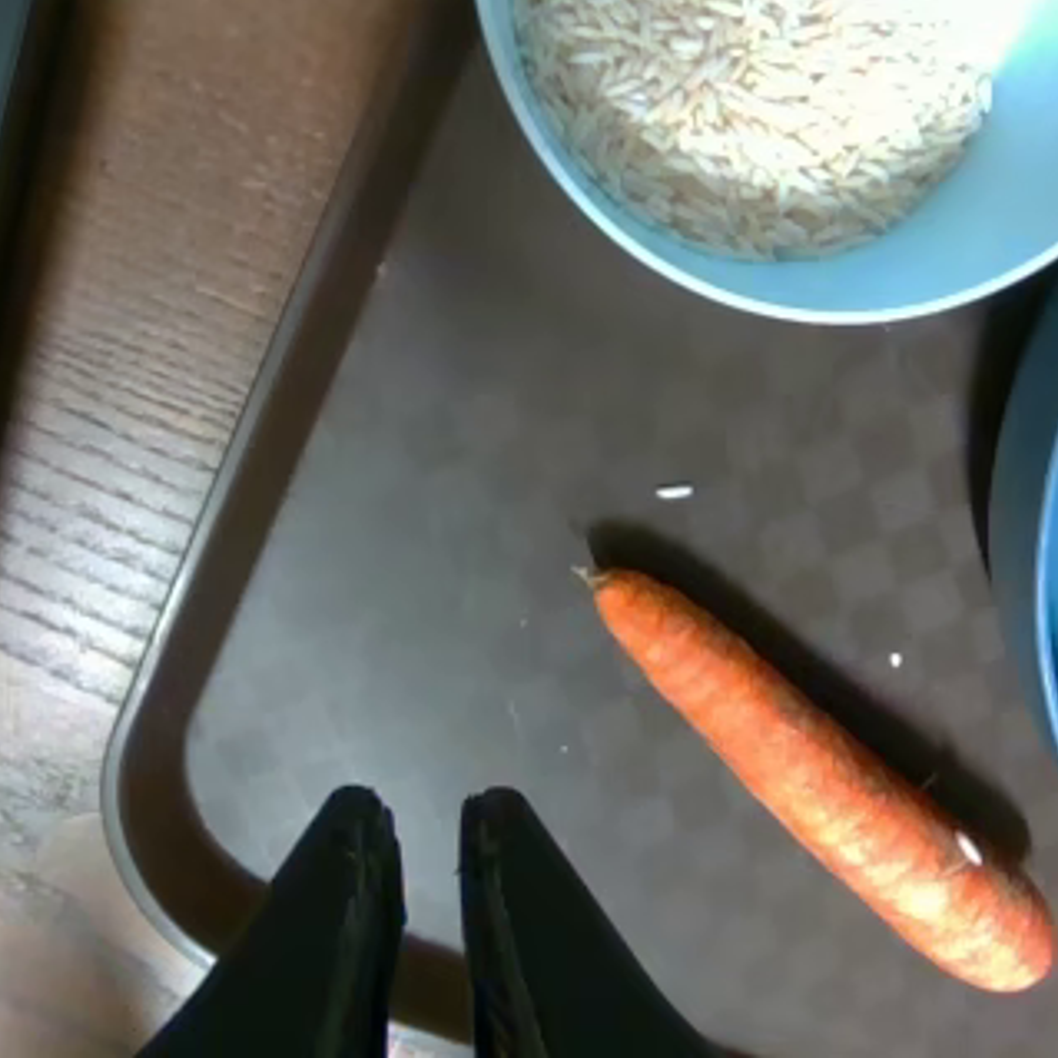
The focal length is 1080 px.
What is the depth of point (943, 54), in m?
0.192
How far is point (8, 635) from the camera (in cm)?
22.7
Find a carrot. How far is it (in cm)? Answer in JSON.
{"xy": [956, 903], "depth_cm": 21.7}
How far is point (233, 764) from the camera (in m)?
0.233
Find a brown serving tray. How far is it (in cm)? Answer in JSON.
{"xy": [509, 383], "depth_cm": 21.6}
